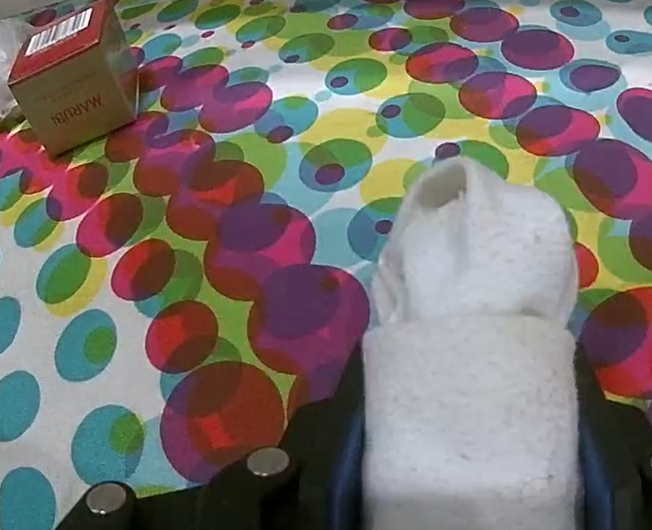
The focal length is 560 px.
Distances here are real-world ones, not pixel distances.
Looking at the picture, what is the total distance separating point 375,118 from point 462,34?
0.209ft

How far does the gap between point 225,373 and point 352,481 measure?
2.80 inches

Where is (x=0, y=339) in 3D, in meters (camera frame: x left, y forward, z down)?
(0.118, 0.171, 0.028)

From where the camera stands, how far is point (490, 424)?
0.264 feet

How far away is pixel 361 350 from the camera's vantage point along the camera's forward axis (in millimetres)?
106

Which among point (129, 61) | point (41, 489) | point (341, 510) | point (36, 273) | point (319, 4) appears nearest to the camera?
point (341, 510)

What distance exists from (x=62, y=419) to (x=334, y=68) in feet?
0.54

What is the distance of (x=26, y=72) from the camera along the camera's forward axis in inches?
7.43

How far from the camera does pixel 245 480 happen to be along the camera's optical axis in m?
0.08

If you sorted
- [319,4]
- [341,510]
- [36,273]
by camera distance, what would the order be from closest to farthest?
[341,510] → [36,273] → [319,4]

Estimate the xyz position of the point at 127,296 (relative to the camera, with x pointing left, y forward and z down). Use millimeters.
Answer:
(64, 170, 11)

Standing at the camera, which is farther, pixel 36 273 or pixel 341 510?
pixel 36 273

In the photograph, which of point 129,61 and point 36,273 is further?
point 129,61

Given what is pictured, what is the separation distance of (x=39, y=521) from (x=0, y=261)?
4.13 inches

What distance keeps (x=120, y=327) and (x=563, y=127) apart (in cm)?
16.0

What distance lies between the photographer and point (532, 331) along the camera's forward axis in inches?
3.36

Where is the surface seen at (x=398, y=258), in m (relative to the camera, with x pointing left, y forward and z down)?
(-0.015, 0.110, -0.001)

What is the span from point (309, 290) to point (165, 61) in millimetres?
158

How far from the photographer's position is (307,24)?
0.24 metres

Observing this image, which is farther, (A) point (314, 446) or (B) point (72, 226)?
(B) point (72, 226)

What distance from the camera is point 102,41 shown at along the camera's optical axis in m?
0.19

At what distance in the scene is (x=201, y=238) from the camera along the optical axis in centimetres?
17.6

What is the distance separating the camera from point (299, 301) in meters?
0.15
